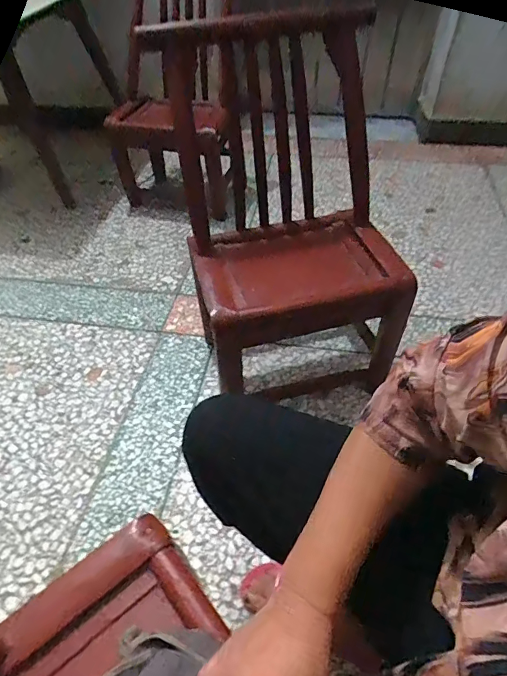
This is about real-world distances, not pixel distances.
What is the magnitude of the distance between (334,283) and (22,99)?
1.283 m

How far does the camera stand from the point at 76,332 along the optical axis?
1.154 meters

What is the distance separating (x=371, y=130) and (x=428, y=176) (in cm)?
38.7

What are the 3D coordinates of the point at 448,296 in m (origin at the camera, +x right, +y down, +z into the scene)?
(0.543, -0.115, 1.213)

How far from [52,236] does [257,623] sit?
1390 millimetres

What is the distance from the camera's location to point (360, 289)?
81.2cm

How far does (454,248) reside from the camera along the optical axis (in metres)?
1.368

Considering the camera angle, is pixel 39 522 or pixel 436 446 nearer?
pixel 436 446

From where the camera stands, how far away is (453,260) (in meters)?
1.322

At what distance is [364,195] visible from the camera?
81.8 cm

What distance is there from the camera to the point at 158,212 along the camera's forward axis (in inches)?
58.82

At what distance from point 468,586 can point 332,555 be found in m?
0.121

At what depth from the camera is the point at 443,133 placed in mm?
1803

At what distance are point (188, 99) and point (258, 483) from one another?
2.014 ft

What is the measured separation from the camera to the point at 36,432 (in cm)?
96.2

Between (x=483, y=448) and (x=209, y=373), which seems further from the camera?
(x=209, y=373)

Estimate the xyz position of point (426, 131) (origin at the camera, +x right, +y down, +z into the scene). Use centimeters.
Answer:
(67.7, -80.7, 170.1)

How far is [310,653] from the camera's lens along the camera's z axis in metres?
0.326

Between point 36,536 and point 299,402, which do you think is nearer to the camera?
point 36,536

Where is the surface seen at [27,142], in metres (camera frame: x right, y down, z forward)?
(-0.819, -0.709, 1.572)

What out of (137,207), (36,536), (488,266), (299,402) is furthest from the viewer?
(137,207)

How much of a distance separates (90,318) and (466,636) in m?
1.112

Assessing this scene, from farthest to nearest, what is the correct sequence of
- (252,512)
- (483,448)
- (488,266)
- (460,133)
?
1. (460,133)
2. (488,266)
3. (252,512)
4. (483,448)
